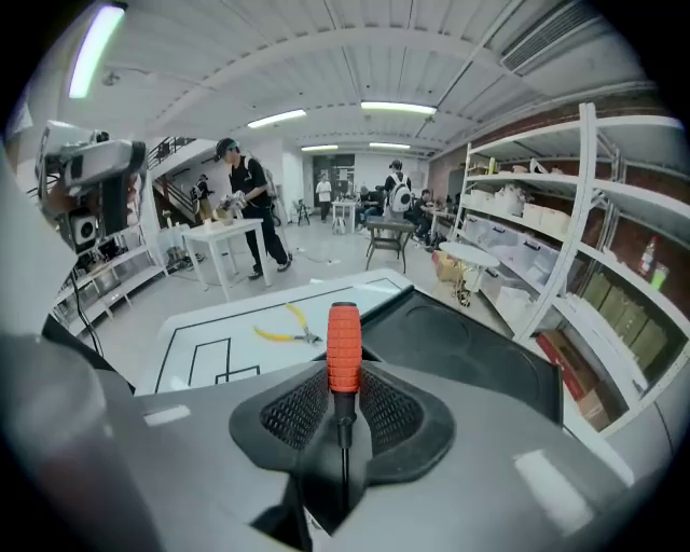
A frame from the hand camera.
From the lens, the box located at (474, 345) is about 15.3 cm away.
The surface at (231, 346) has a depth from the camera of 23.2 cm.
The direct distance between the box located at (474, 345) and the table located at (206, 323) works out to 44.9 cm.
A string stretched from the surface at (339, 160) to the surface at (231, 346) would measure 693.0 cm.
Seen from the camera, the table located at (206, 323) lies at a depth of 26.8 cm.
